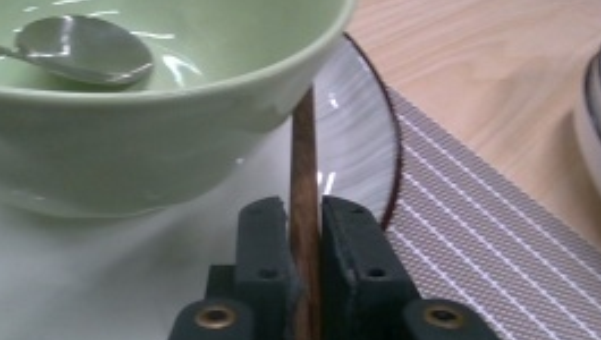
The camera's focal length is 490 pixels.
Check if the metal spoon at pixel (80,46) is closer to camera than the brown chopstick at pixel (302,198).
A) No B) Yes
A)
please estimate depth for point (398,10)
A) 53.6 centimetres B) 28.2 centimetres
B)
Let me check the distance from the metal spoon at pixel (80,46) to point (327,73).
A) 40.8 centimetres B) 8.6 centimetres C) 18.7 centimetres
B)
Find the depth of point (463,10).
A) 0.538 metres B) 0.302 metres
B)
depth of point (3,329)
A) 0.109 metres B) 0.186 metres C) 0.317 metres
A)
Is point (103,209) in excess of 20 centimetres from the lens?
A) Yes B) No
B)
